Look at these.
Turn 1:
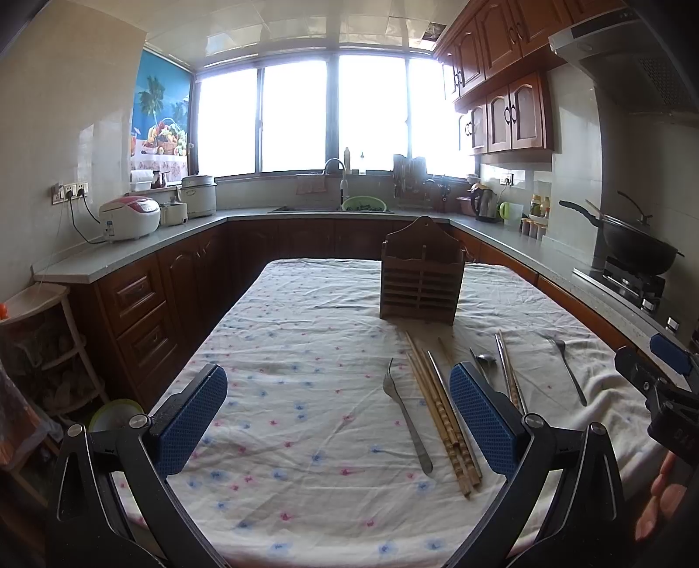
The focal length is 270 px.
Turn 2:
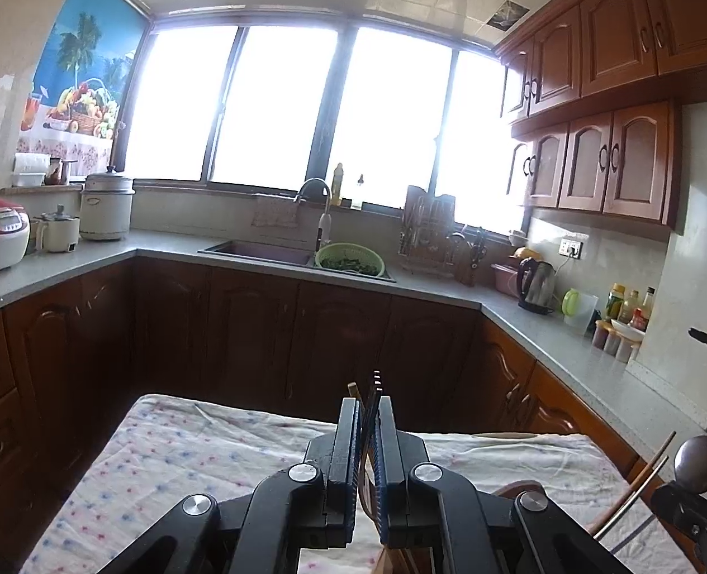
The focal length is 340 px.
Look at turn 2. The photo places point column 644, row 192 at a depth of 0.77 meters.
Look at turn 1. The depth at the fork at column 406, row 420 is 0.27 meters.
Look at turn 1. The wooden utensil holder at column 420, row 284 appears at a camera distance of 0.46 meters.
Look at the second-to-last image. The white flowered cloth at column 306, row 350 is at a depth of 0.40 meters.
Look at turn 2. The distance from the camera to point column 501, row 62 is 1.64 meters.
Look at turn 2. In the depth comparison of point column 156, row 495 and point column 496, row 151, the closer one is point column 156, row 495.
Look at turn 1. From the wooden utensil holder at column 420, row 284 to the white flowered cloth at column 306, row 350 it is 0.22 meters.
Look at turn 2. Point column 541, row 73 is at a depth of 1.21 meters.
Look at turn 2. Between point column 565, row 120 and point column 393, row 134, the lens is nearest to point column 565, row 120.
